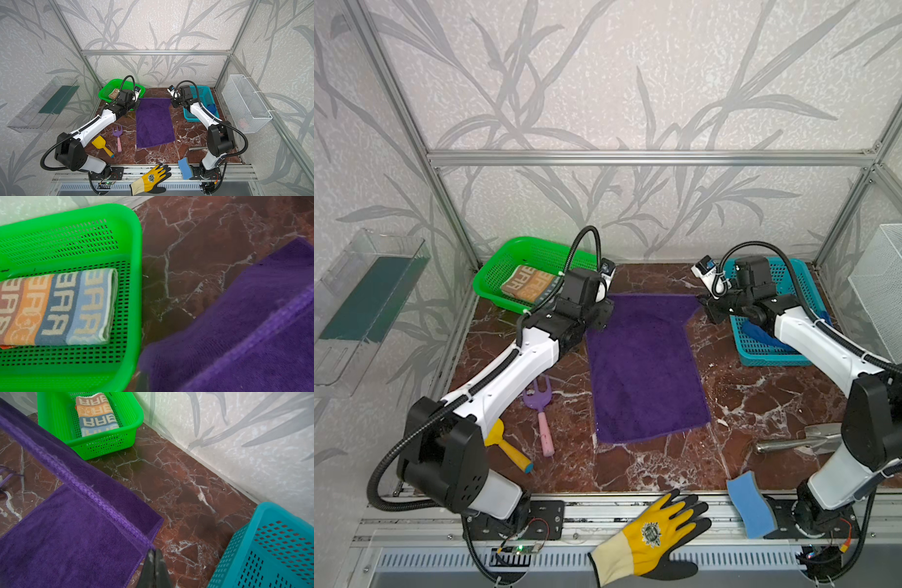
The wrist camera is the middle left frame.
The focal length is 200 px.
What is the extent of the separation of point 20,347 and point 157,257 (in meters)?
0.295

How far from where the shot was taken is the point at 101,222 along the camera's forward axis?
328mm

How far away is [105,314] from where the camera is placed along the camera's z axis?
329 millimetres

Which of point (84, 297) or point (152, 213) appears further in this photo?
point (152, 213)

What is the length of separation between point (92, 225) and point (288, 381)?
0.353 meters

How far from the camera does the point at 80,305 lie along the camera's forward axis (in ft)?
1.151

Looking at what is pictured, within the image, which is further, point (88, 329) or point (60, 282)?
point (60, 282)

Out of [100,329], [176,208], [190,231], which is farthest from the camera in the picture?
[176,208]

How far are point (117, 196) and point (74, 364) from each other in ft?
1.073

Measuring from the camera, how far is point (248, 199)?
36.1 centimetres

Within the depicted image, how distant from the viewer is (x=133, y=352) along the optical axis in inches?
9.00

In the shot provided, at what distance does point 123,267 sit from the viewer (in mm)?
379

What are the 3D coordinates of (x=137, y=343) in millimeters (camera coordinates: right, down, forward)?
(-22, 51, 232)

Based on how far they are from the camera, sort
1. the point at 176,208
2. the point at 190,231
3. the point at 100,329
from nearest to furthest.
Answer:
the point at 100,329
the point at 190,231
the point at 176,208

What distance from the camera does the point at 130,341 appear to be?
0.765 feet

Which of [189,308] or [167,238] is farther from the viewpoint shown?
[167,238]

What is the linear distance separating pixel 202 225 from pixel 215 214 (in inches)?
1.23

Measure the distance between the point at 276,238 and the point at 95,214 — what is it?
29.9 cm

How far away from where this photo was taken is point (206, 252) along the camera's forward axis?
350 millimetres

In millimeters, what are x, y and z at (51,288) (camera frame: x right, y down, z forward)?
(-196, -10, 375)

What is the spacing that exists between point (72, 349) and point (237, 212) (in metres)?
0.370

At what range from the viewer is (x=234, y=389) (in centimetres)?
28.0

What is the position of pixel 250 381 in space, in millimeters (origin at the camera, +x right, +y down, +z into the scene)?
(122, 105, 278)
